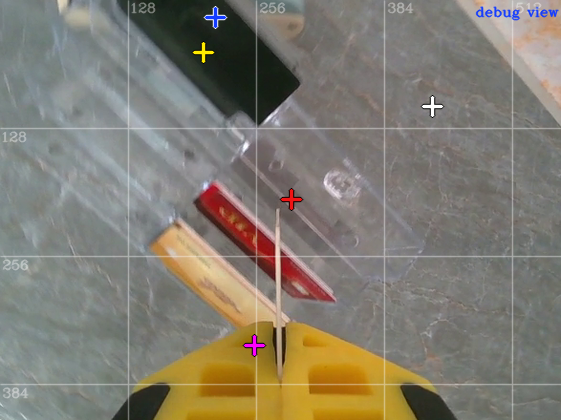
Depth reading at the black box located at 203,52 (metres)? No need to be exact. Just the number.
0.16
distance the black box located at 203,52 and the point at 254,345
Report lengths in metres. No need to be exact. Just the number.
0.13
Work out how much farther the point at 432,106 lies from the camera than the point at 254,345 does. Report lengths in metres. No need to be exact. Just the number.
0.23
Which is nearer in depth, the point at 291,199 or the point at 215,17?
point at 215,17
